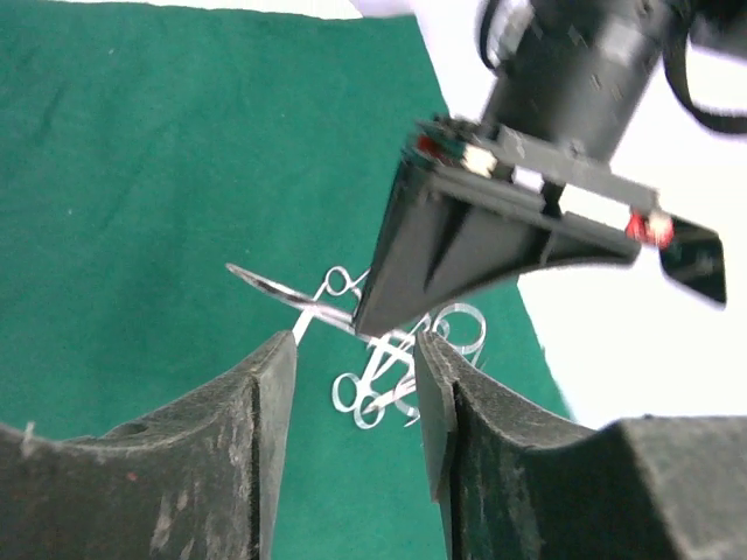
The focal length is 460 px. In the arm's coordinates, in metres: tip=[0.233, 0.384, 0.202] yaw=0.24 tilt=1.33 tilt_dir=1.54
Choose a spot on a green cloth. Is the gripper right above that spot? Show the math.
Green cloth: pixel (180, 142)
Going straight down, the gripper lands at: (132, 385)
Offset right in the picture ≈ 0.006 m
Offset up in the picture ≈ 0.167 m
Picture right, in the arm's axes = (cos(yaw), sin(yaw)) = (cos(0.24), sin(0.24)) = (0.971, 0.238)
Picture up, in the arm's axes = (-sin(yaw), cos(yaw)) = (-0.238, 0.971)
Move = offset right × picture right + offset up × picture up = 0.006 × (0.971, 0.238) + 0.167 × (-0.238, 0.971) = (-0.034, 0.164) m
New position = tip + move = (0.233, 0.384) + (-0.034, 0.164) = (0.199, 0.548) m
Length of the move = √((-0.034)² + 0.164²) = 0.167 m
Lined up (within 0.02 m)? 0.167 ≥ 0.02, so no
